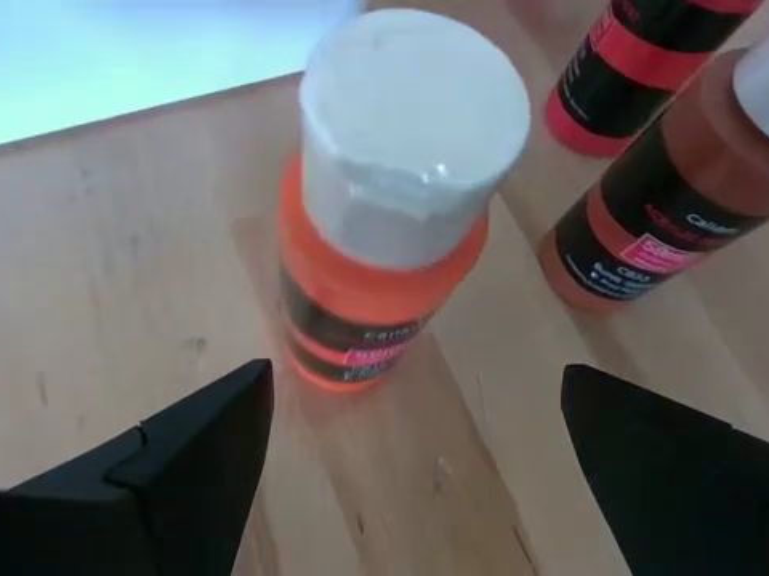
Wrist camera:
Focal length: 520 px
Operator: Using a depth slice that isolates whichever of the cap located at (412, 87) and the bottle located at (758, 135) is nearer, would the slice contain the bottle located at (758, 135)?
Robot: no
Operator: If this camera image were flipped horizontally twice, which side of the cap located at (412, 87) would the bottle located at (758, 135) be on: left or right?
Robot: right
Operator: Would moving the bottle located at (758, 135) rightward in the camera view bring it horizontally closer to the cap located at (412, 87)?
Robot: no
